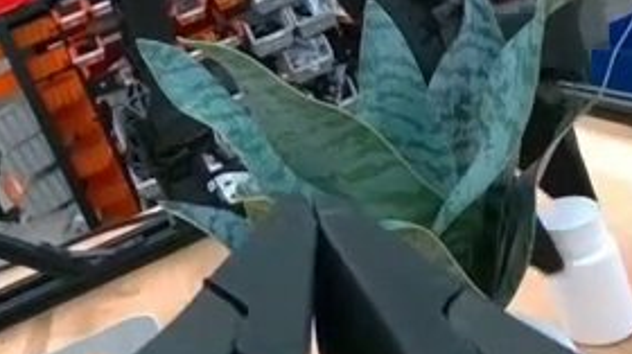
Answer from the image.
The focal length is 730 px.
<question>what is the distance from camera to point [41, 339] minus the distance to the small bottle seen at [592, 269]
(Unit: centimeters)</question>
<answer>28.4</answer>
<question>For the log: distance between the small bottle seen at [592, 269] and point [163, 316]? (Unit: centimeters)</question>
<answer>37.1</answer>
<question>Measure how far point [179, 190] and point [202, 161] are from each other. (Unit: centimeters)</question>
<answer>3.9</answer>
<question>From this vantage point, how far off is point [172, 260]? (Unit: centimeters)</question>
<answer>75.6</answer>
